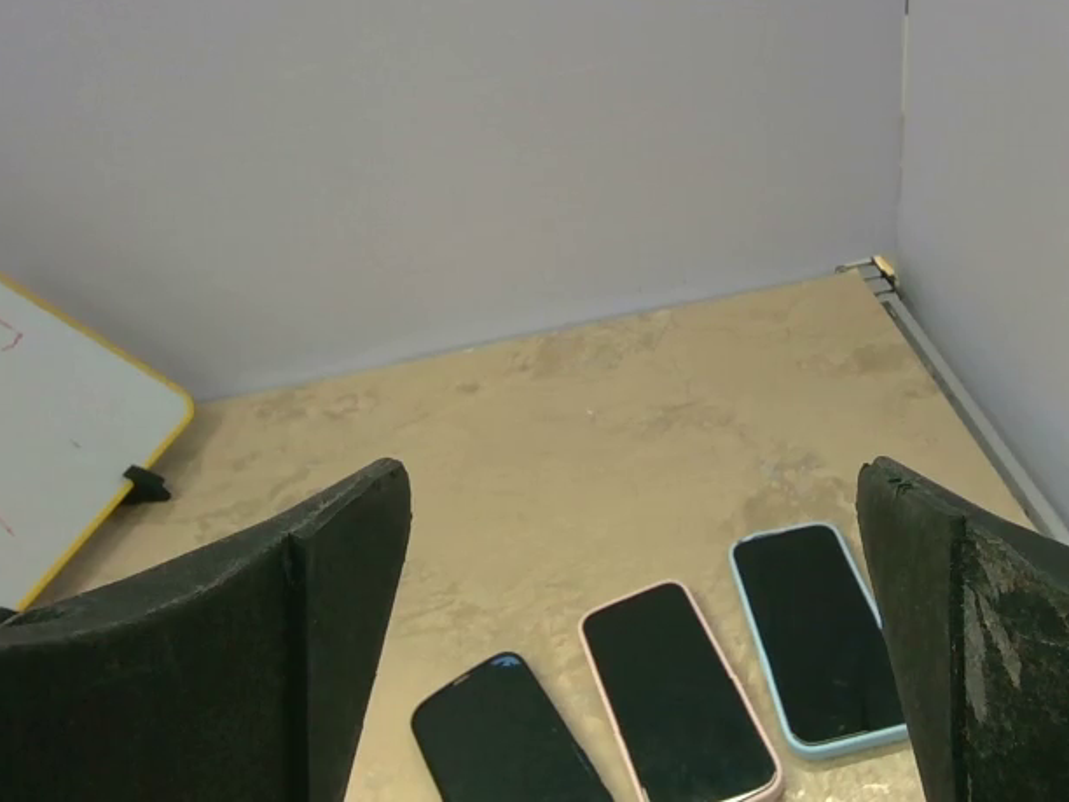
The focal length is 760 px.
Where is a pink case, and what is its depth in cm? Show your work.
Pixel: (676, 692)
Edge pixels: (616, 727), (732, 679)
Size in the image = √((732 − 616)² + (727 − 679)²) = 126 px
Actual size ≈ 7.1 cm
Depth = focal length × actual size / size in the image = 760 × 7.1 / 126 = 42.8 cm
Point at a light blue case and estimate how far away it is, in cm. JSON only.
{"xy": [816, 633], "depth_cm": 44.5}
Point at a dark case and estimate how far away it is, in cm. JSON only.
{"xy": [507, 732], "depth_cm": 43.0}
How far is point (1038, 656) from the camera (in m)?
0.082
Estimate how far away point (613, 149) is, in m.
0.694
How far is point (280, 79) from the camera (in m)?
0.629
